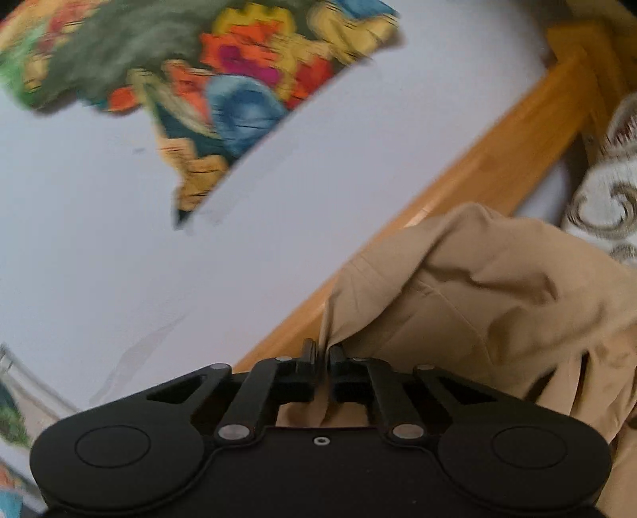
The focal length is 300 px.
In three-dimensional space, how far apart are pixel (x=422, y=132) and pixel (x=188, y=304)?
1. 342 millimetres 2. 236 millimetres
2.
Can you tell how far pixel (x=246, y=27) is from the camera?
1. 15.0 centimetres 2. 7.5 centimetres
1.
